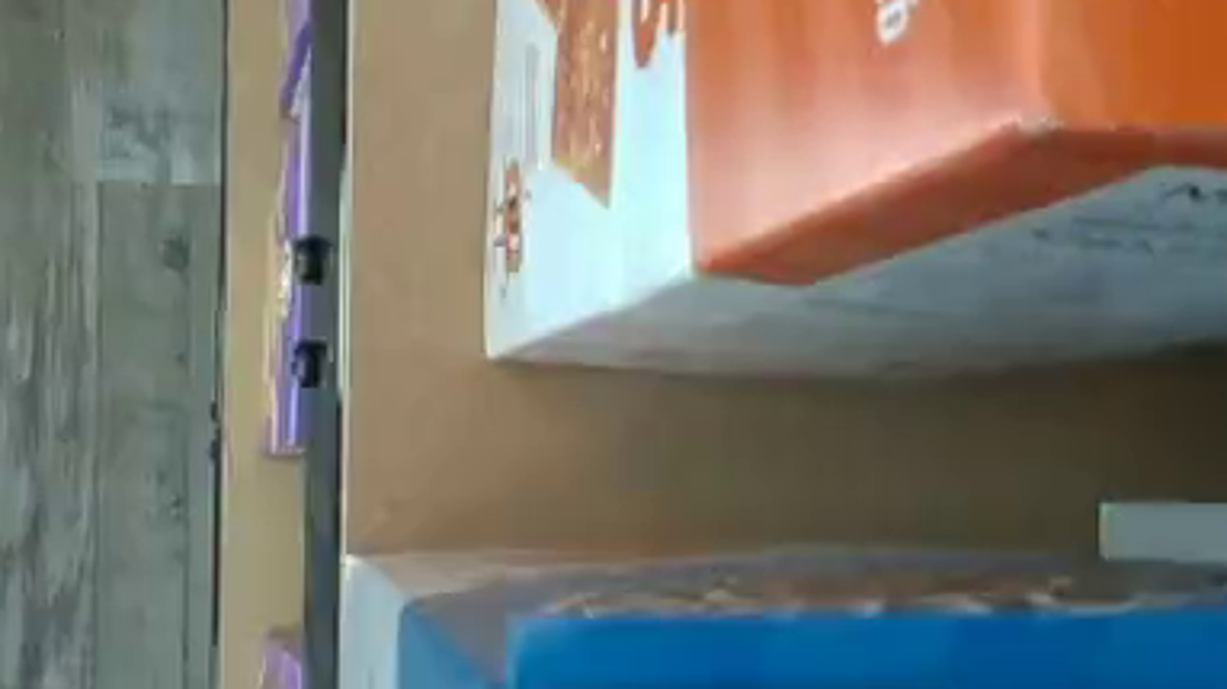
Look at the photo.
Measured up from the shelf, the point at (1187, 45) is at 0.209 metres.
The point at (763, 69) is 0.155 metres above the shelf.
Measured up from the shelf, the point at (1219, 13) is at 0.209 metres.
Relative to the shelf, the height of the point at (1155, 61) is 0.208 metres.
